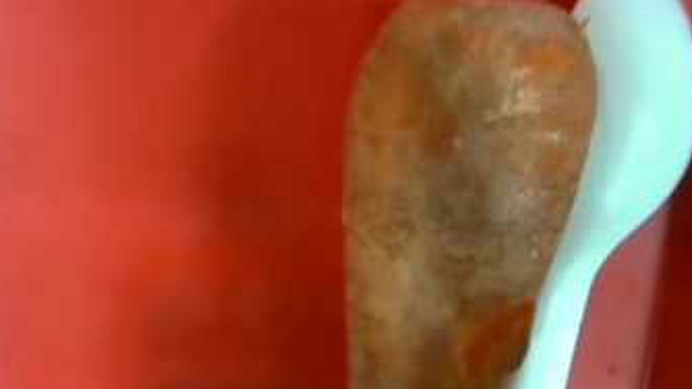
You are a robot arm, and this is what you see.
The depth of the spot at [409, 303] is 10 cm.
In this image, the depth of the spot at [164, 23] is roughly 11 cm.
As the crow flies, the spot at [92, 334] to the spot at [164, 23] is 6 cm.
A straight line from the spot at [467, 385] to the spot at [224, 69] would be 7 cm long.
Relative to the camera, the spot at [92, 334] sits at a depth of 12 cm.
